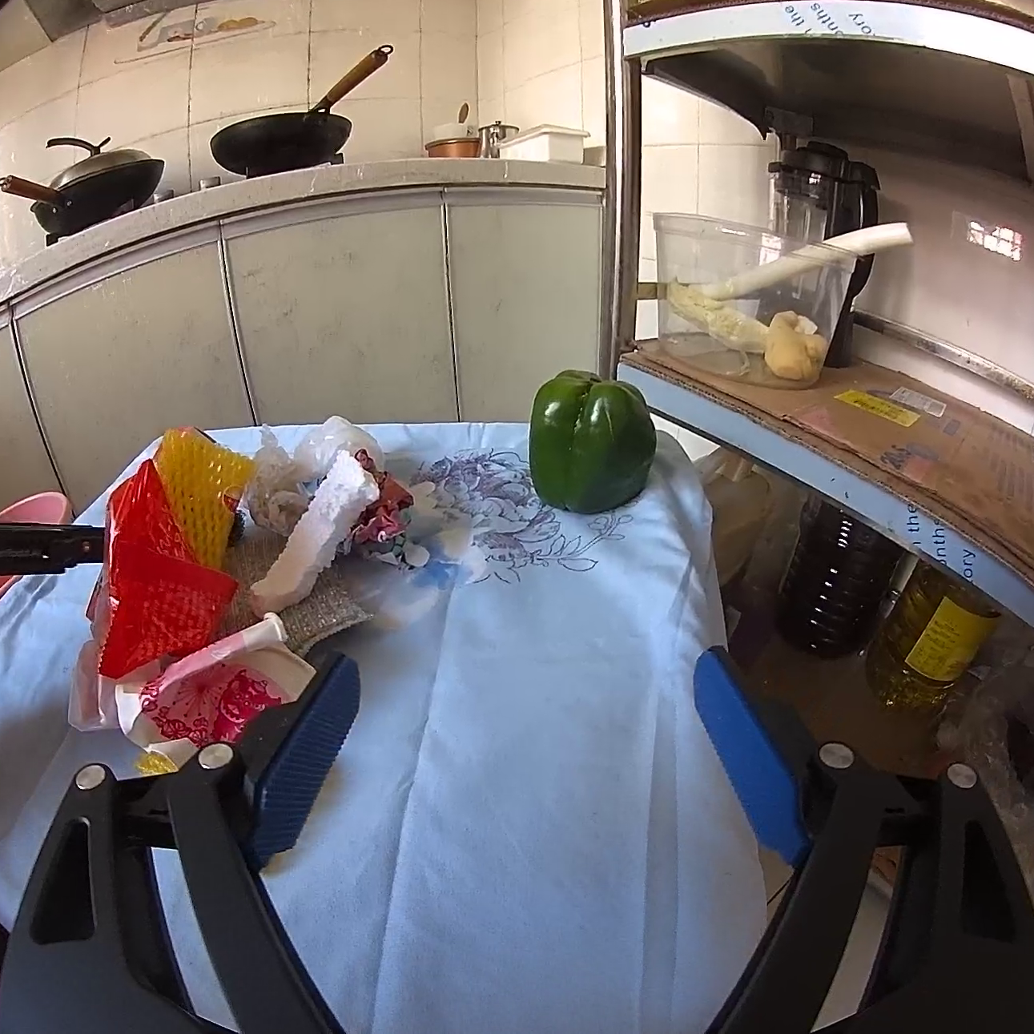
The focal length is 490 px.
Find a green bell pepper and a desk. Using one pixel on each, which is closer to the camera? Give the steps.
Green bell pepper: pixel (591, 440), depth ~ 28.1 cm
Desk: pixel (541, 794), depth ~ 16.6 cm
Depths: 16.6 < 28.1
Closer to the camera: desk
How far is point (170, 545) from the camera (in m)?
0.173
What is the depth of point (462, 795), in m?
0.165
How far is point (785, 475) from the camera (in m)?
0.383
